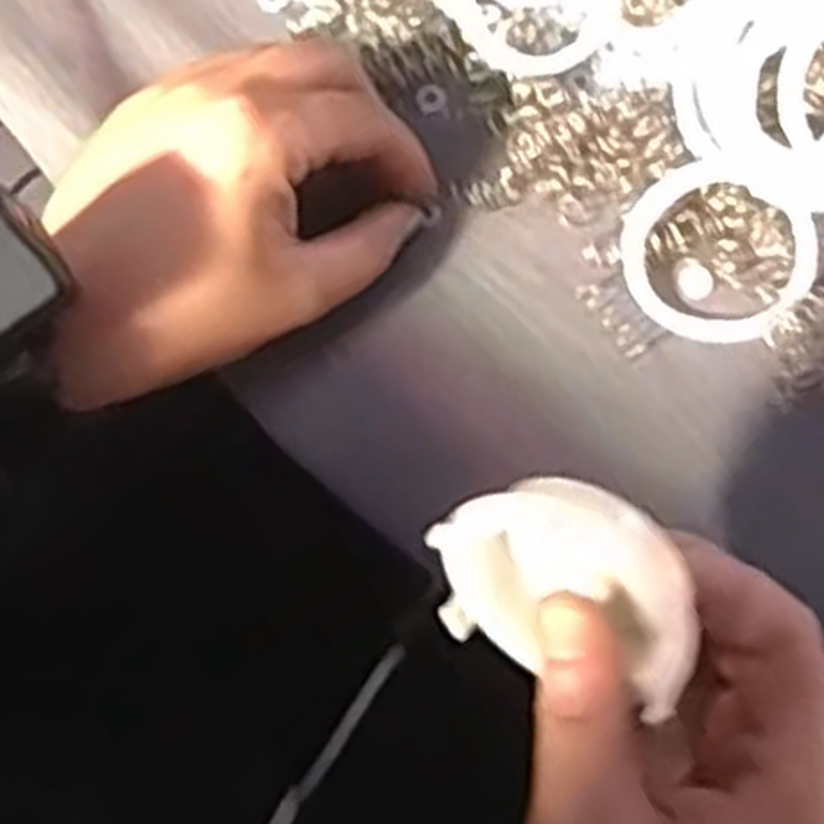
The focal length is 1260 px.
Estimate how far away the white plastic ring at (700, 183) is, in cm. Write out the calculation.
Edges: (619, 252), (820, 252)
Actual size ≈ 5.7 cm
Size in the image = 820 - 619 = 201 px
Distance from the camera = focal length * actual size / size in the image = 1260 * 5.7 / 201 = 35.7 cm
